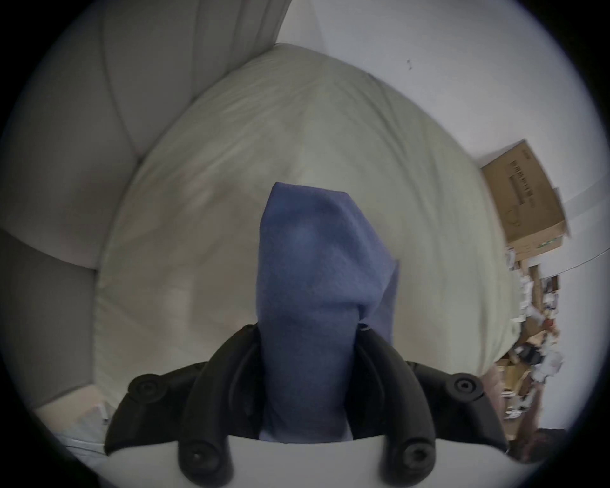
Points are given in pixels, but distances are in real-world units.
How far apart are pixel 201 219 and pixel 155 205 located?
0.218ft

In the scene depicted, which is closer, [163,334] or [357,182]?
[163,334]

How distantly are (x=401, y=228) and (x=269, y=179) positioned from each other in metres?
0.219

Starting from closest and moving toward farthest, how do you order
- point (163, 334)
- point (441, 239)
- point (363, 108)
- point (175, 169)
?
1. point (163, 334)
2. point (175, 169)
3. point (441, 239)
4. point (363, 108)

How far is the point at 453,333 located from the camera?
0.849ft

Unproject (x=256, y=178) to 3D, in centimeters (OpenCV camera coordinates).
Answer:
(-6.2, -8.4, 21.4)

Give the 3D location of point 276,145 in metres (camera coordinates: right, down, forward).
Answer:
(-0.042, -0.146, 0.239)

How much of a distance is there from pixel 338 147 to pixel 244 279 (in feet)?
0.838

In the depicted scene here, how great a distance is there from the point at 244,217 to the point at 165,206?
99 mm

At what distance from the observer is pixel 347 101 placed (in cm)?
35.3

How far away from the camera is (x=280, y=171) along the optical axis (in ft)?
0.747

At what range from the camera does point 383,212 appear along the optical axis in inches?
10.51

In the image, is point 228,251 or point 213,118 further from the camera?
point 213,118

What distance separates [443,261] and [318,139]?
1.081ft

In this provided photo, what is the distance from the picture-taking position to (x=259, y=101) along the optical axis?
0.857 ft

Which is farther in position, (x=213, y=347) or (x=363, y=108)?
(x=363, y=108)

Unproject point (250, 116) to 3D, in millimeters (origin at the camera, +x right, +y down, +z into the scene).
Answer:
(-91, -213, 242)

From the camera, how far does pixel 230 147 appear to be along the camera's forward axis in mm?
215

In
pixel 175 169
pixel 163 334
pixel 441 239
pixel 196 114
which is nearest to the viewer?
pixel 163 334

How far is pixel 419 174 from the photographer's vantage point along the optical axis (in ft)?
1.144

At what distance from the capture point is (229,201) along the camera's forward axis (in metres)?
0.195

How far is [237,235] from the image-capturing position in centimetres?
18.8

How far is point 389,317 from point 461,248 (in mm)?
307
